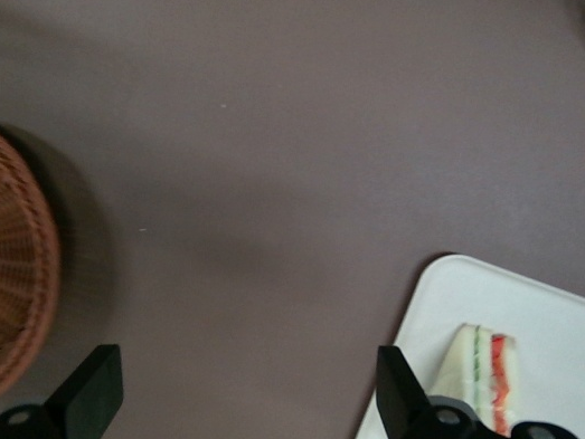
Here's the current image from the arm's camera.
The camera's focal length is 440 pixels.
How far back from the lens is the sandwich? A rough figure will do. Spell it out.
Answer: forty centimetres
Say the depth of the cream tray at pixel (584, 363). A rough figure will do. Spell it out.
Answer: forty-one centimetres
